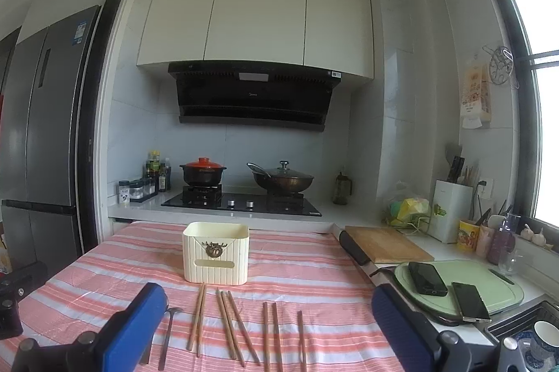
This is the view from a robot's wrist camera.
checking depth order, the wooden board @ (384, 245) or the wooden chopstick @ (236, 313) nearer the camera? Use a full sentence. Checking the wooden board @ (384, 245) against the wooden chopstick @ (236, 313), the one with less depth is the wooden chopstick.
How broad is the cream utensil holder @ (216, 249)? [centimeters] Use a full sentence. The breadth of the cream utensil holder @ (216, 249) is about 16 centimetres.
How far does the camera sit from the cream utensil holder @ (216, 249)? [centimeters] Use a full sentence. The distance from the camera to the cream utensil holder @ (216, 249) is 58 centimetres.
